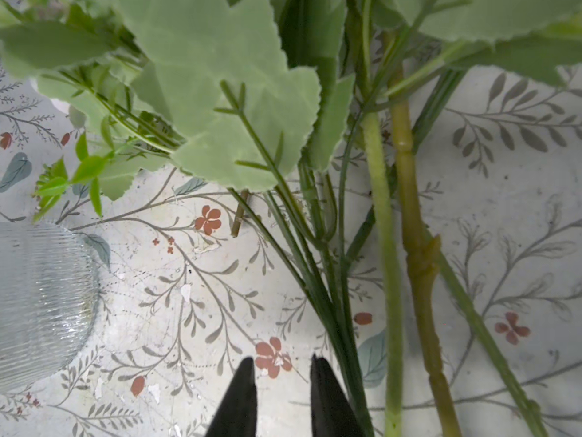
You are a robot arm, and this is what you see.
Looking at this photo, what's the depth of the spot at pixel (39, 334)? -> About 0.151 metres.
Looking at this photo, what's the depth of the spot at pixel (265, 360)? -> About 0.155 metres.
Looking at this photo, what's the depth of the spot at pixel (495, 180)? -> About 0.139 metres.
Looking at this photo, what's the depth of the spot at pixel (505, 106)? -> About 0.140 metres.
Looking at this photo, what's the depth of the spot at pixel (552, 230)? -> About 0.133 metres.
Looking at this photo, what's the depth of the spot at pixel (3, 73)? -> About 0.209 metres.
